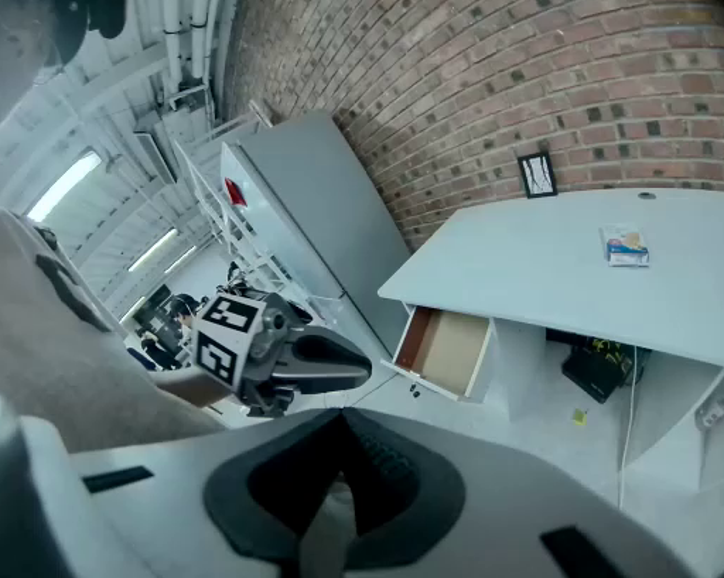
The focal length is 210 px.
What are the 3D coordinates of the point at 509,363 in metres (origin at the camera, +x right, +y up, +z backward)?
(0.488, -0.235, -0.603)

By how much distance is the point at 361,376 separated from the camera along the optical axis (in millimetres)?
218

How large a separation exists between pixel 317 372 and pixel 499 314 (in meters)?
0.37

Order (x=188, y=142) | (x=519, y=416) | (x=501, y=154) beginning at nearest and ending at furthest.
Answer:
1. (x=501, y=154)
2. (x=519, y=416)
3. (x=188, y=142)

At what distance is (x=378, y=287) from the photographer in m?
1.17

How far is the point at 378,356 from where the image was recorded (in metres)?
1.24

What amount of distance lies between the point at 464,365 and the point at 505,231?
446 mm

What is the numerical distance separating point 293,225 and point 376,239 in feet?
1.49

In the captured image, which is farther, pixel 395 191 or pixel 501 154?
pixel 395 191

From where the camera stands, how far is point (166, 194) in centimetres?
263.8

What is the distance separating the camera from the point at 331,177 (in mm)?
984

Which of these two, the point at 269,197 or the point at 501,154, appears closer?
the point at 501,154

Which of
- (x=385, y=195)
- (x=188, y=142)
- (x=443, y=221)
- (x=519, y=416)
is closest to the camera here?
(x=519, y=416)

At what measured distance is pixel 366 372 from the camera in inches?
8.78

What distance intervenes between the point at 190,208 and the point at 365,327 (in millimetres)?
4713

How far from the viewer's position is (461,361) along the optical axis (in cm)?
65.6

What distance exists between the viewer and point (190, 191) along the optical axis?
121.89 inches

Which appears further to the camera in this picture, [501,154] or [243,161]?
[243,161]

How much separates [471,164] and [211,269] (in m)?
5.31

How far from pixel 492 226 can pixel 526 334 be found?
0.40 meters

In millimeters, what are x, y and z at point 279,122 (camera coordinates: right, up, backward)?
(-573, 1224, -1283)

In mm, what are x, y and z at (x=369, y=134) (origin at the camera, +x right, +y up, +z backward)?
(49, 792, -983)

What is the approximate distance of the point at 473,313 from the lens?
0.44 m
